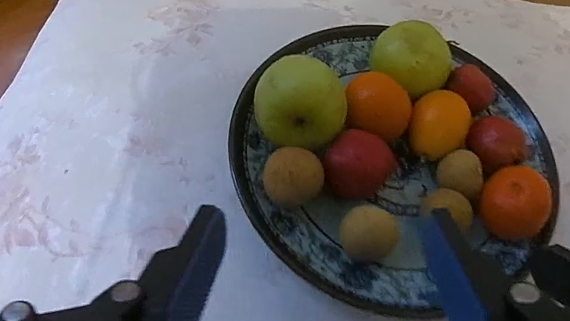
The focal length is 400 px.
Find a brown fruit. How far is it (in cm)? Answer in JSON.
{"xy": [293, 173], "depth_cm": 15.8}
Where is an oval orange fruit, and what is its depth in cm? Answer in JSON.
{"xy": [440, 123], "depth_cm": 18.8}
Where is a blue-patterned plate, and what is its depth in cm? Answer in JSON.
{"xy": [397, 286], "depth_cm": 15.4}
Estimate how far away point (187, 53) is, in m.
0.24
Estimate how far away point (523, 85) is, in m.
0.26
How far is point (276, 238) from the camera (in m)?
0.15
